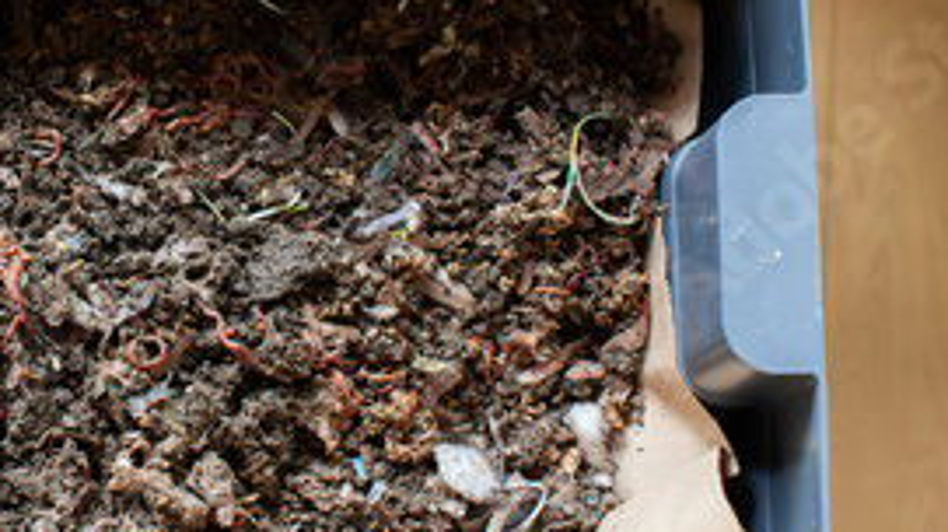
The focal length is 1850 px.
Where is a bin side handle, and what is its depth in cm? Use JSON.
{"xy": [746, 250], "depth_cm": 70.8}
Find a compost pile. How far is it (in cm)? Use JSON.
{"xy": [138, 281], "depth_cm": 78.2}
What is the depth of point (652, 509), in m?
0.756
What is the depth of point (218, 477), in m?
0.756
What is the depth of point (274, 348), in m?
0.773
